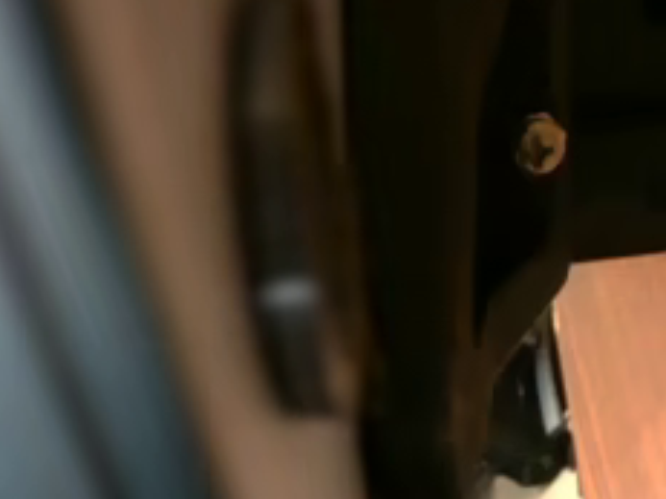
Q1. In this photo, does pixel x=653, y=347 lie less than 48 cm from the point the shot was taken from?
1) Yes
2) No
A1. 2) No

Q2. Quick one: depth of pixel x=572, y=27?
1) 49.3 cm
2) 24.8 cm
3) 12.5 cm
A2. 3) 12.5 cm

Q3. Between pixel x=653, y=347 and pixel x=641, y=240, how far is it?
1) 93.4 cm
2) 53.1 cm
A3. 2) 53.1 cm

Q4. the depth at pixel x=641, y=240?
1) 13.0 cm
2) 7.9 cm
A4. 1) 13.0 cm

Q5. Not the pixel distance, the real one: how far is pixel x=638, y=15 from pixel x=572, y=27? (Unit: cm)
A5. 0.9 cm

